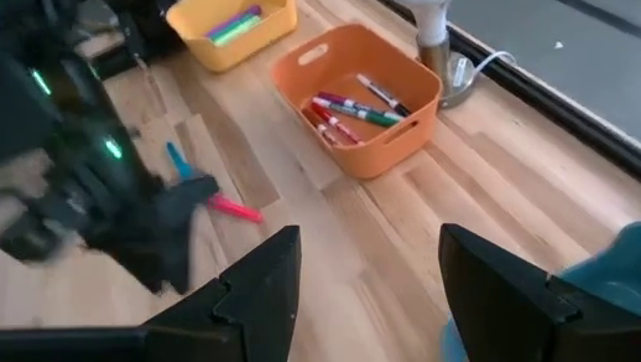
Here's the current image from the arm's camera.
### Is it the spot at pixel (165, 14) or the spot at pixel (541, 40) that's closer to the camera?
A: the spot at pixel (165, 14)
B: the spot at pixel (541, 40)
A

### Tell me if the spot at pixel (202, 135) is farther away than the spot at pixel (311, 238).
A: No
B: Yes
B

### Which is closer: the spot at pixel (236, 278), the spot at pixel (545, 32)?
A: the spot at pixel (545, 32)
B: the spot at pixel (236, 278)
B

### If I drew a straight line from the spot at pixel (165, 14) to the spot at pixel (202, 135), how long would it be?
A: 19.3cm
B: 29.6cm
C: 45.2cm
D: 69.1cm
B

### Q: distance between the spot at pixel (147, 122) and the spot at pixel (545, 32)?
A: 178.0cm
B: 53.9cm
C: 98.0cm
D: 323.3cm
A

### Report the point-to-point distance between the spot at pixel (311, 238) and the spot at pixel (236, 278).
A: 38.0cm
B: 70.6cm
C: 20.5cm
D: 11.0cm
A

